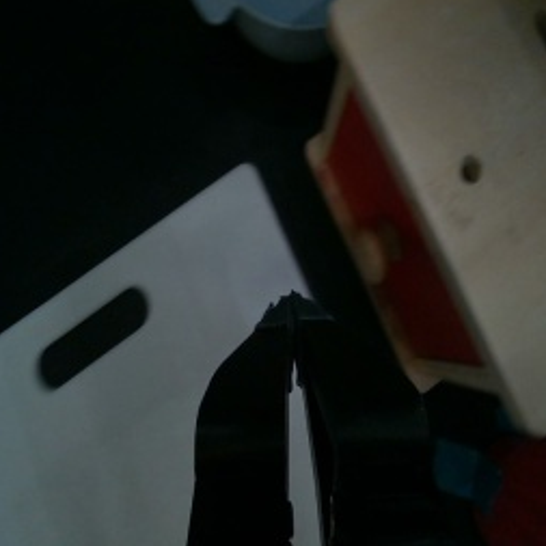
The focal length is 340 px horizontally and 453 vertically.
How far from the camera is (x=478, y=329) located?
129 mm

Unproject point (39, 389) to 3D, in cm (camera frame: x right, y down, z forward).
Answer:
(-15.6, 5.9, 22.5)

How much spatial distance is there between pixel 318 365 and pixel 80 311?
0.657 feet

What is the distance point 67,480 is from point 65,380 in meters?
0.048

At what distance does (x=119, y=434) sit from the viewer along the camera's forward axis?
0.730ft

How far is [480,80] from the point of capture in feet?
0.450

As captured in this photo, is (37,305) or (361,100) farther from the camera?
(37,305)

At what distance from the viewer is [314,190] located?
0.241 meters

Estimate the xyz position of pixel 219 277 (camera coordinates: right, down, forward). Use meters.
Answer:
(-0.037, 0.002, 0.234)

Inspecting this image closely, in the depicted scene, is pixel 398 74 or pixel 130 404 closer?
pixel 398 74

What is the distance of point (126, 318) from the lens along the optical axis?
0.231 metres

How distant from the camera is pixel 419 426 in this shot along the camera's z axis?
71 mm

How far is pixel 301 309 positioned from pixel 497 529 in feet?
0.577

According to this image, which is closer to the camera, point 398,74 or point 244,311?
point 398,74

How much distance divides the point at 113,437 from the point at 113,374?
31mm

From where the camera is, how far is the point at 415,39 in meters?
0.139

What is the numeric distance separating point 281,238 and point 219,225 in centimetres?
4.4

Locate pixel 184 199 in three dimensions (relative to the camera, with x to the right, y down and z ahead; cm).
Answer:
(-6.2, -3.9, 24.0)

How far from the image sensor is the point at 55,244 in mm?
236

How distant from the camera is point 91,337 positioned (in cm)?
22.9

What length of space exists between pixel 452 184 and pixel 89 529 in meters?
0.256
